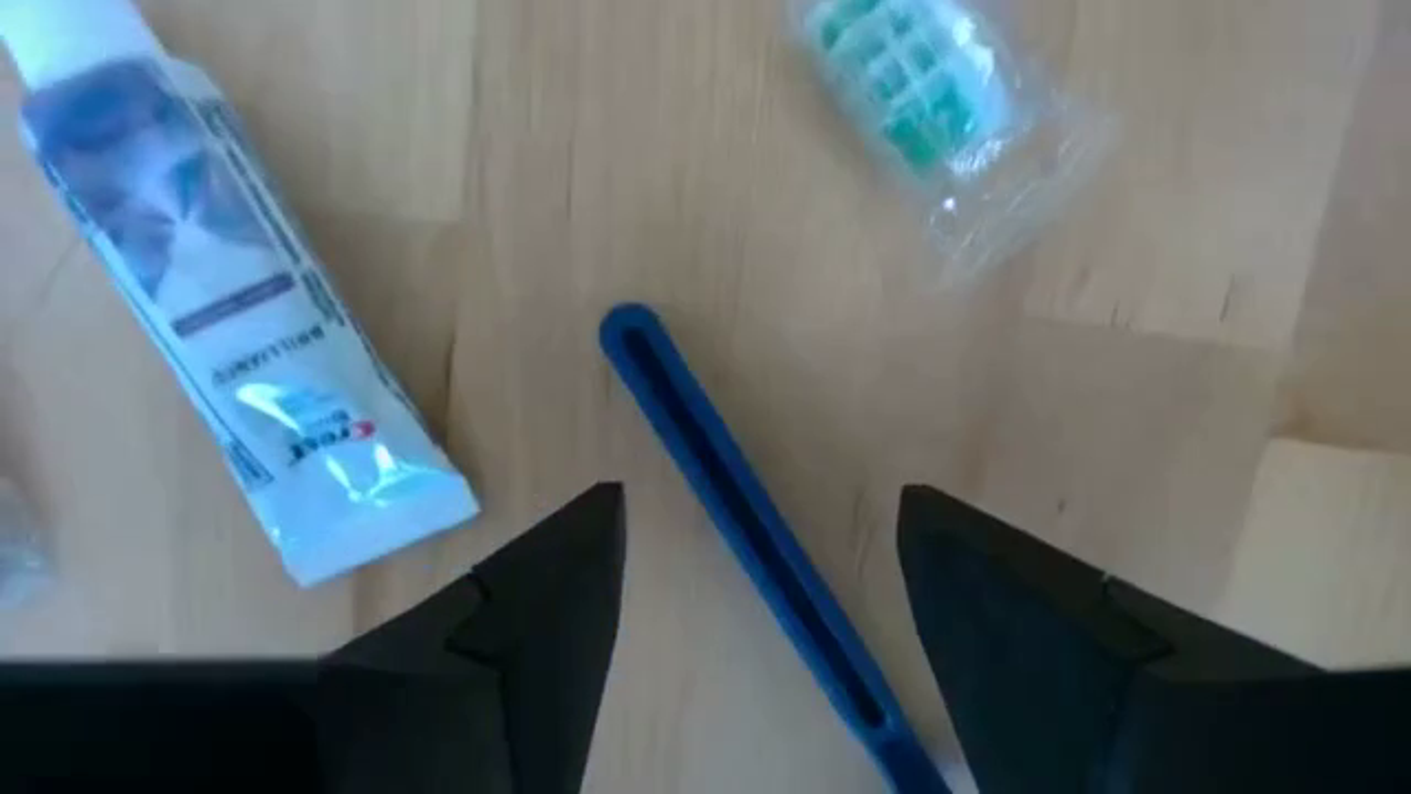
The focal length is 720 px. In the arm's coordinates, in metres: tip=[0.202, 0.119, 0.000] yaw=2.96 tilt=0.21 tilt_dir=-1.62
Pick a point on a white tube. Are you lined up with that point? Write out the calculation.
White tube: pixel (221, 287)
Spot straight below the gripper: (768, 495)
Error right in the image ≈ -0.081 m
Error up in the image ≈ 0.034 m
Image right, in the arm's axes = (cos(yaw), sin(yaw)) = (cos(2.96), sin(2.96)) = (-0.984, 0.181)
Image up, in the arm's axes = (-sin(yaw), cos(yaw)) = (-0.181, -0.984)
Move = error right × image right + error up × image up = -0.081 × (-0.984, 0.181) + 0.034 × (-0.181, -0.984) = (0.074, -0.048) m
Target = tip + move = (0.202, 0.119) + (0.074, -0.048) = (0.276, 0.071) m
Length of the move = √(0.074² + (-0.048)²) = 0.088 m
Lined up (within 0.02 m)? 0.088 ≥ 0.02, so no
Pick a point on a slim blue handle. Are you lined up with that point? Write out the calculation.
Slim blue handle: pixel (717, 477)
Spot straight below the gripper: (768, 495)
Error right in the image ≈ -0.009 m
Error up in the image ≈ 0.003 m
Image right, in the arm's axes = (cos(yaw), sin(yaw)) = (cos(2.96), sin(2.96)) = (-0.984, 0.181)
Image up, in the arm's axes = (-sin(yaw), cos(yaw)) = (-0.181, -0.984)
Move = error right × image right + error up × image up = -0.009 × (-0.984, 0.181) + 0.003 × (-0.181, -0.984) = (0.008, -0.005) m
Target = tip + move = (0.202, 0.119) + (0.008, -0.005) = (0.210, 0.114) m
Length of the move = √(0.008² + (-0.005)²) = 0.009 m
Lined up (within 0.02 m)? 0.009 < 0.02, so yes
